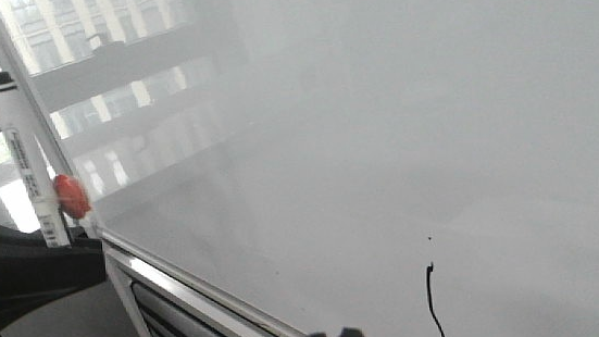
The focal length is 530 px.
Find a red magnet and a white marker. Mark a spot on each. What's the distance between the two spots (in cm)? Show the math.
Red magnet: pixel (70, 191), depth ≈ 31.1 cm
White marker: pixel (8, 102), depth ≈ 28.2 cm
Difference across the image ≈ 4.8 cm
Depth difference = 31.1 - 28.2 = 2.9 cm
Distance = sqrt(difference across the image^2 + depth difference^2) = sqrt(4.8^2 + 2.9^2) = 5.6 cm
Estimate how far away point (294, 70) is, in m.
0.298
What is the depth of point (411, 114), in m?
0.252
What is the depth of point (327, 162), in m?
0.317
